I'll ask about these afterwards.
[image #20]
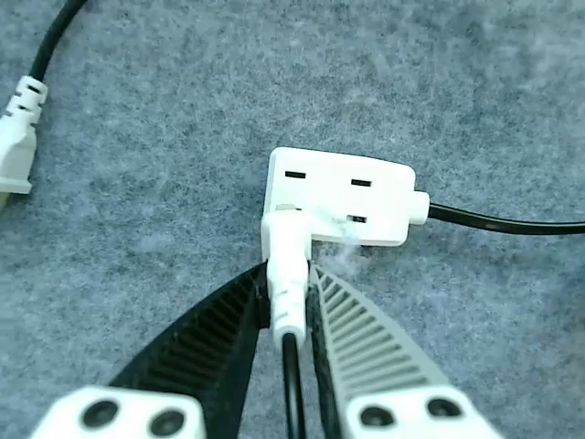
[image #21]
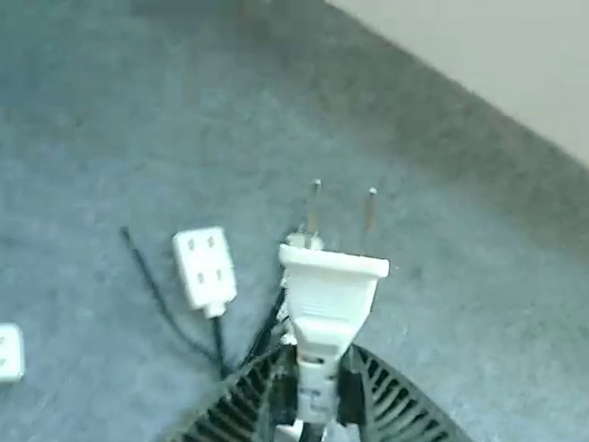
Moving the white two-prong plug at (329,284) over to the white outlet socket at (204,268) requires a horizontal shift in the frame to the left.
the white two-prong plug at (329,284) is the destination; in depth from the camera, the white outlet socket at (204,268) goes closer
